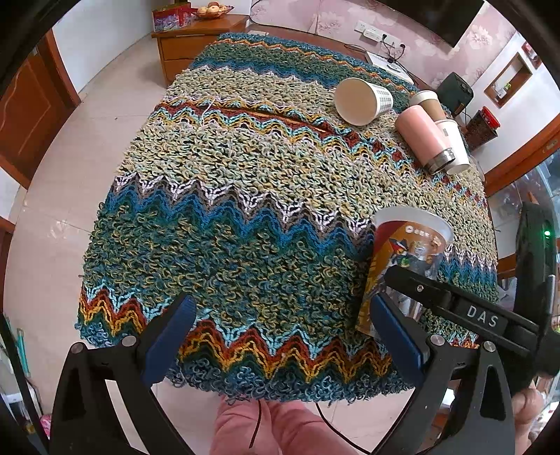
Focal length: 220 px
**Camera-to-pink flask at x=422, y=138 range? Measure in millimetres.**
The pink flask at x=422, y=138 appears at a camera distance of 251 millimeters.

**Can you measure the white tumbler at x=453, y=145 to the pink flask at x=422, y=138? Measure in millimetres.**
The Euclidean distance from the white tumbler at x=453, y=145 to the pink flask at x=422, y=138 measures 81 millimeters.

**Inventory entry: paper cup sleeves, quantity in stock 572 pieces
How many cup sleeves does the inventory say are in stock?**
The inventory lists 572 pieces in stock.

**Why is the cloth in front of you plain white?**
It isn't; it's multicoloured with zigzags.

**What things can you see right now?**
I can see a patterned cloth, several cups, a pink tumbler, my black gripper, some wooden furniture and part of a person's legs.

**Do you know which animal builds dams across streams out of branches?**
Beavers build dams across streams using branches and mud.

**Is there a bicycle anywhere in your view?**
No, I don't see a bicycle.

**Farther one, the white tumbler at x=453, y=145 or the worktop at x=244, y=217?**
For the white tumbler at x=453, y=145 versus the worktop at x=244, y=217, the deeper object is the white tumbler.

